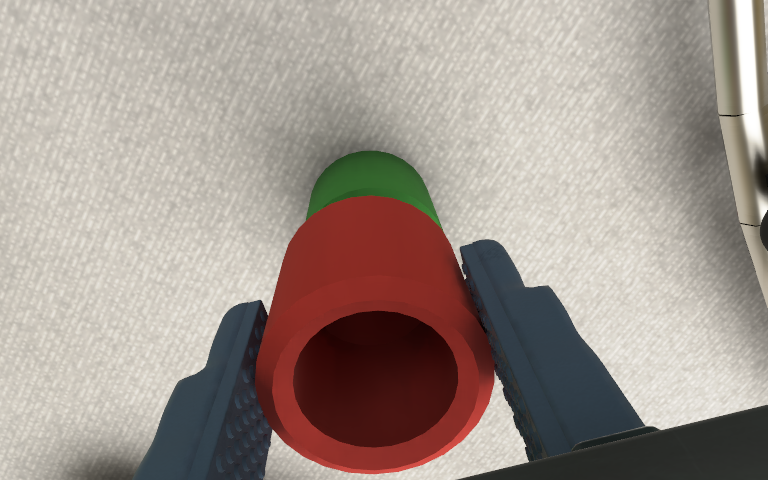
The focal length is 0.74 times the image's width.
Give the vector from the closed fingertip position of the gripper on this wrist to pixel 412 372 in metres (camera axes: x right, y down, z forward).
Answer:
(0.011, 0.018, 0.001)

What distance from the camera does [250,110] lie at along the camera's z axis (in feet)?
0.75

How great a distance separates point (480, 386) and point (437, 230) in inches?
1.93

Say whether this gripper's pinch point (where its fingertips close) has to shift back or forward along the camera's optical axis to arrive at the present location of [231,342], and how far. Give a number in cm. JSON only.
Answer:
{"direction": "back", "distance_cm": 2.1}

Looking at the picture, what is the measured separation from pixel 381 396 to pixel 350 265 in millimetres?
45

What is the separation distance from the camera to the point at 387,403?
146mm

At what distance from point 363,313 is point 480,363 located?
5.2 cm

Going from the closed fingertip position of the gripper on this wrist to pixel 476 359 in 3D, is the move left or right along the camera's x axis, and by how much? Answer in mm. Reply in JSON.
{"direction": "right", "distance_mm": 23}

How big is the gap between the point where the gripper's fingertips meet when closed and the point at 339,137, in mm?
103

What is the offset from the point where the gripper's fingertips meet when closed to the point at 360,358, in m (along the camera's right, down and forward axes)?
(-0.003, 0.017, 0.012)

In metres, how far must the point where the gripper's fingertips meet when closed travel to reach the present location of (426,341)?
0.02

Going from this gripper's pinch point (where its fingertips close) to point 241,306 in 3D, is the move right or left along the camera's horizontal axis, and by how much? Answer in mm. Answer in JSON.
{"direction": "left", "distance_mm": 32}

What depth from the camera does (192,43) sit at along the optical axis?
218 millimetres

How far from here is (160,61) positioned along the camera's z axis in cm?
22.0

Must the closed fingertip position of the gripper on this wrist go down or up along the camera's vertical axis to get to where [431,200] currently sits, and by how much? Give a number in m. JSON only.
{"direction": "up", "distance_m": 0.033}

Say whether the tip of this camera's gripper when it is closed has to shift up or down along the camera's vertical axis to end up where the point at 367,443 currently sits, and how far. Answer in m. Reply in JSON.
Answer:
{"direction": "down", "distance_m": 0.030}

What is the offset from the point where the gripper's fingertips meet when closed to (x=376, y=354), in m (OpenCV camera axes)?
(0.002, 0.016, 0.014)

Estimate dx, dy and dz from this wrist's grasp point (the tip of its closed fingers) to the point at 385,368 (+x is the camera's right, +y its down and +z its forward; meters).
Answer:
(0.004, 0.019, 0.007)

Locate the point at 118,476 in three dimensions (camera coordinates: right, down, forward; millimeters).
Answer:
(-137, 122, 298)

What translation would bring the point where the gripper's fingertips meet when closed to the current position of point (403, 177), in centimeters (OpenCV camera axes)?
(1.1, -4.0, 6.0)
